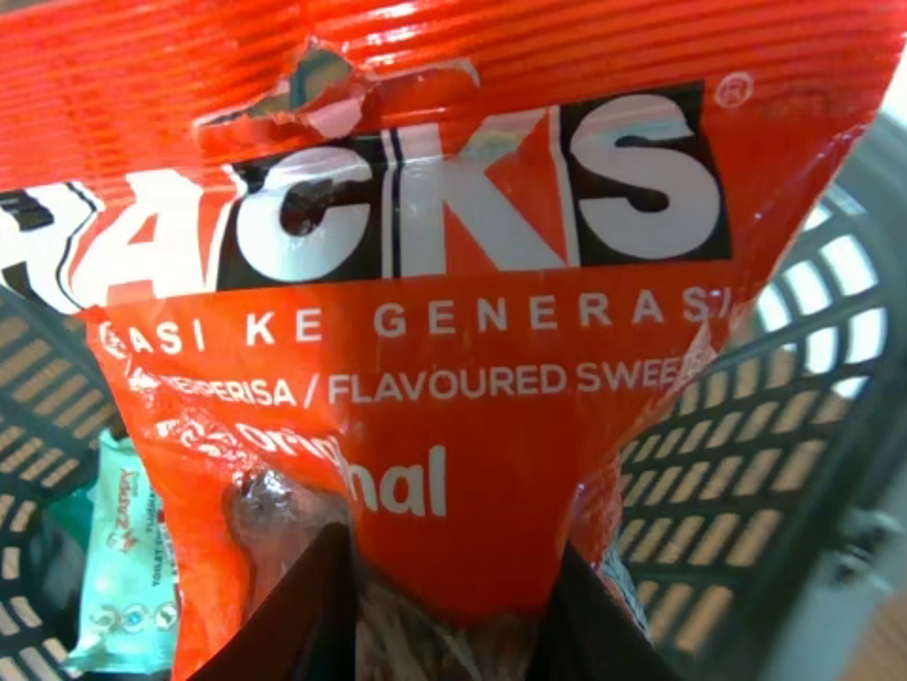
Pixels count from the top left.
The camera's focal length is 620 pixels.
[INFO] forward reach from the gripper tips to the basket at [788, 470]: 12 centimetres
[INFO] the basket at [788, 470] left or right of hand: right
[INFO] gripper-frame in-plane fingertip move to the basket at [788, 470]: right: 14 centimetres / down: 8 centimetres
